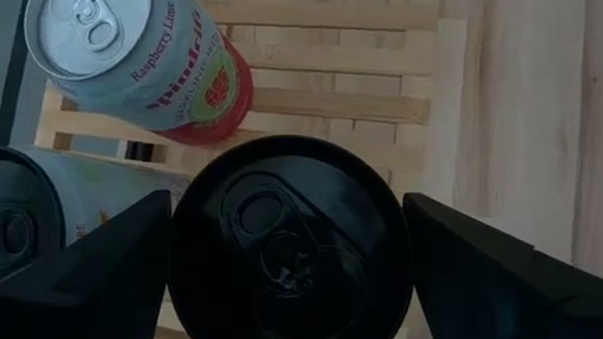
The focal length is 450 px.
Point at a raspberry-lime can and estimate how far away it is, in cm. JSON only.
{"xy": [132, 50], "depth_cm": 15.6}
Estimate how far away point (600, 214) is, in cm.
35.4
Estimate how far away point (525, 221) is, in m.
0.37
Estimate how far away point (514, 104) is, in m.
0.38
